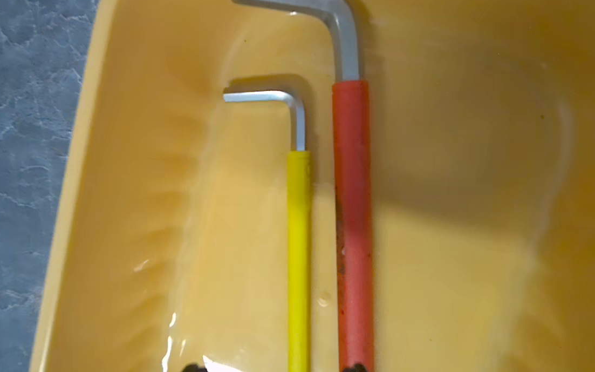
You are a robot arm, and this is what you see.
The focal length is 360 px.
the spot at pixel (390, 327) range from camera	15.0 cm
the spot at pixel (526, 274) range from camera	14.0 cm
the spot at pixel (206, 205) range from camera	15.7 cm
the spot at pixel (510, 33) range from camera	12.9 cm
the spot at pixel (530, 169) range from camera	13.6 cm
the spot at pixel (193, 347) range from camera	16.4 cm
